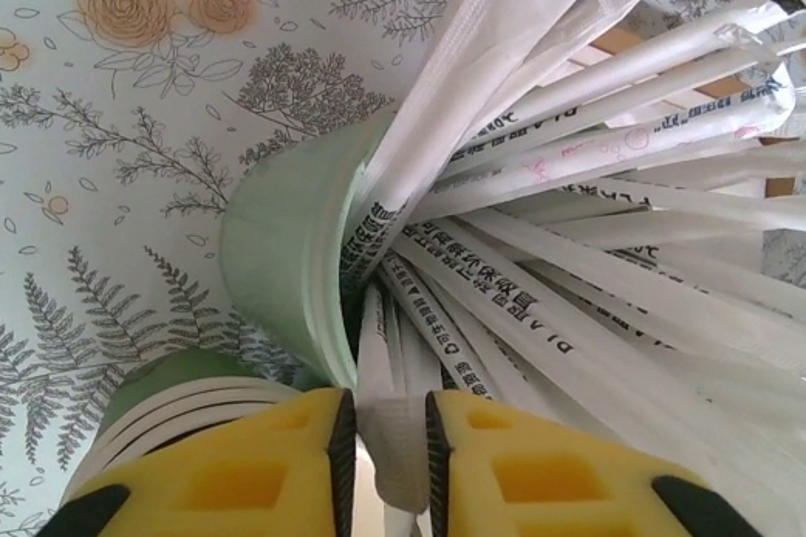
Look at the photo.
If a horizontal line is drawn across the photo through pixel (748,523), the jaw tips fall above it.
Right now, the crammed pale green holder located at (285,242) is 93 millimetres from the gripper tips.
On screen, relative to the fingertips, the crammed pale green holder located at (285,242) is higher.
